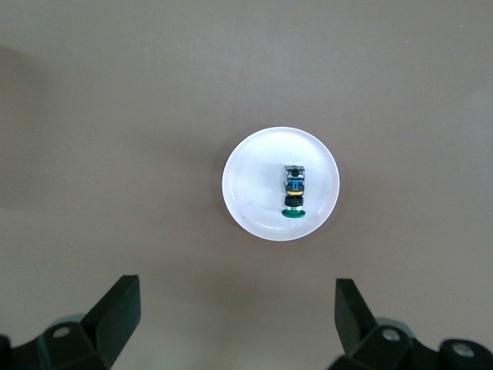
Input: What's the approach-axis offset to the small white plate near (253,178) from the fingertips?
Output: 38.1 centimeters or so.
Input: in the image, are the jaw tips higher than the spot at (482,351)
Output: Yes.
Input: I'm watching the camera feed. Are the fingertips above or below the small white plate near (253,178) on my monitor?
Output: In the photo, the fingertips are below the small white plate near (253,178).
